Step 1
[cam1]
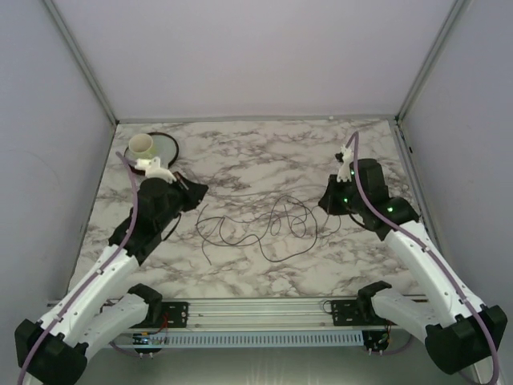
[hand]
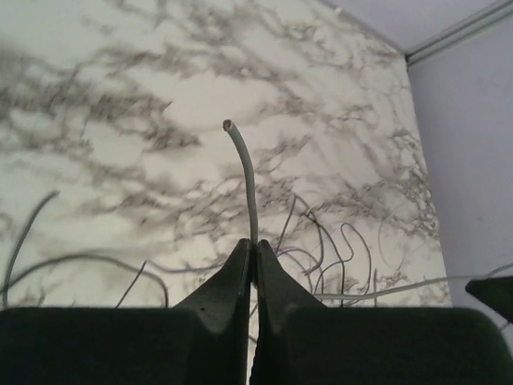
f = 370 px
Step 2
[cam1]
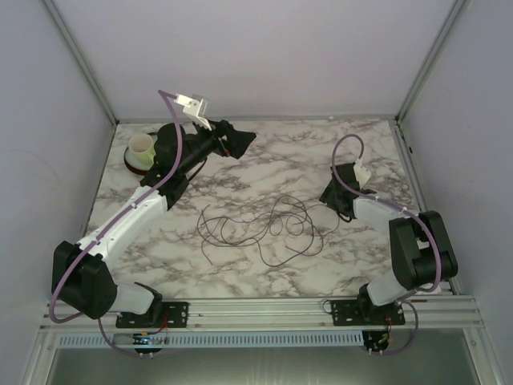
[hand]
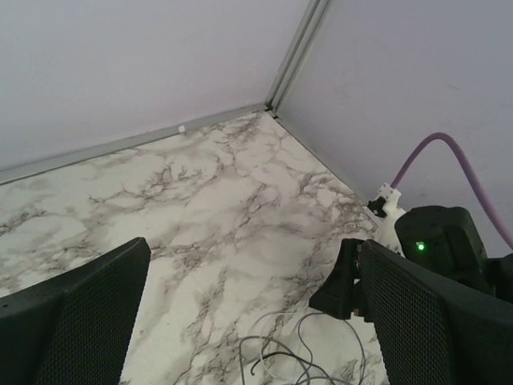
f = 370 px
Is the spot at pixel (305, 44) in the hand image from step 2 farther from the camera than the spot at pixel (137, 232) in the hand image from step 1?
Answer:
yes
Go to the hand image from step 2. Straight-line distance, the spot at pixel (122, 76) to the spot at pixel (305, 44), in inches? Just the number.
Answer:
16.9
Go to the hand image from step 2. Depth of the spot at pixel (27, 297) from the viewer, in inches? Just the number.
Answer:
3.4
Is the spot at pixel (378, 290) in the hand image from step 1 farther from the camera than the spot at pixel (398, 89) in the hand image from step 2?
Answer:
no
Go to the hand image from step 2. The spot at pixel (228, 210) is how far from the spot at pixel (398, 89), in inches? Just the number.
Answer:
16.5
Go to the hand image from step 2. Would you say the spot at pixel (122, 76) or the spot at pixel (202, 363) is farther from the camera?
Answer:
spot at pixel (122, 76)
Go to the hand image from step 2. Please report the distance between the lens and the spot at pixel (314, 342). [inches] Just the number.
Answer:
20.0
